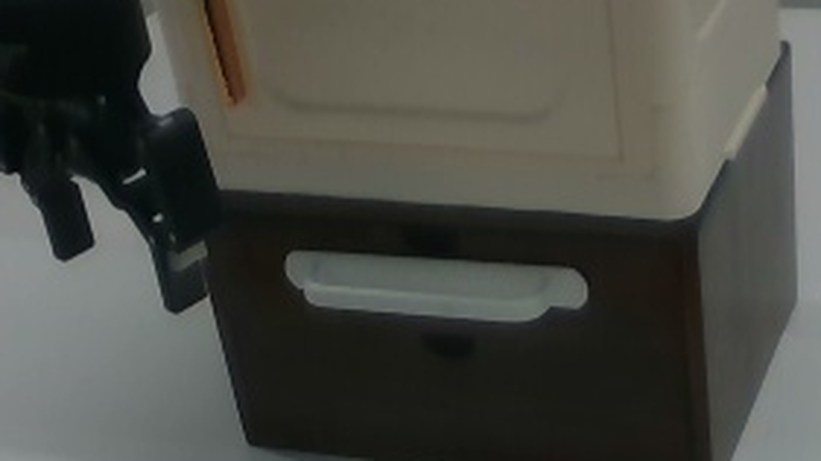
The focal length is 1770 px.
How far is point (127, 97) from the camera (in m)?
0.80
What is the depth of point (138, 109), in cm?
81.0
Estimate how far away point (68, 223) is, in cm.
90.2
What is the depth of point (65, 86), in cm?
78.7
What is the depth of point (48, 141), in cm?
83.8
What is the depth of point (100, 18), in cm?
78.1
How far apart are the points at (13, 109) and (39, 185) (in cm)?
3.9
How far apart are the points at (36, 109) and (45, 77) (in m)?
0.06
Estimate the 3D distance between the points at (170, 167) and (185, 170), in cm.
0.8
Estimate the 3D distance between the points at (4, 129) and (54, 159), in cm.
3.1
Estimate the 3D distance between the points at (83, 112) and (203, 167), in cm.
6.2
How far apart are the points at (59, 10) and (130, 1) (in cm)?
3.8
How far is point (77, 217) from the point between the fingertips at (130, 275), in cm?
4.8
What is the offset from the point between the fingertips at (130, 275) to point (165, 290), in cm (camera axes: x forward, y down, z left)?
-4.2, 0.9, -2.5
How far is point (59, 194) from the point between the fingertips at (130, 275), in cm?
5.6
